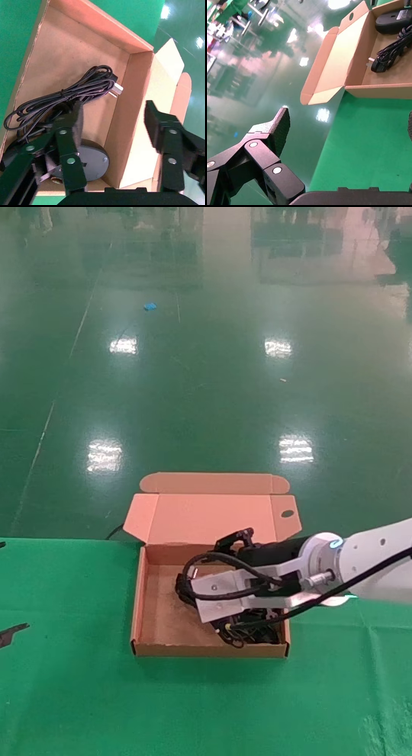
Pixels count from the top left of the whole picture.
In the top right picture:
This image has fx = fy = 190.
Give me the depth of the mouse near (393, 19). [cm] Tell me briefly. Around 41.7 cm.
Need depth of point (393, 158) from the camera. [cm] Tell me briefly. Roughly 32.1 cm.
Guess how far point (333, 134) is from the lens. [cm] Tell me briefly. 45.1 cm from the camera.
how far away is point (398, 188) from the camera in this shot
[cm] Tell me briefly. Roughly 29.4 cm from the viewpoint.
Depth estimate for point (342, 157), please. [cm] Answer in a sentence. Point (342, 157) sits about 40.2 cm away.
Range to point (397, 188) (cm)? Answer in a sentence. The camera is 29.5 cm from point (397, 188).
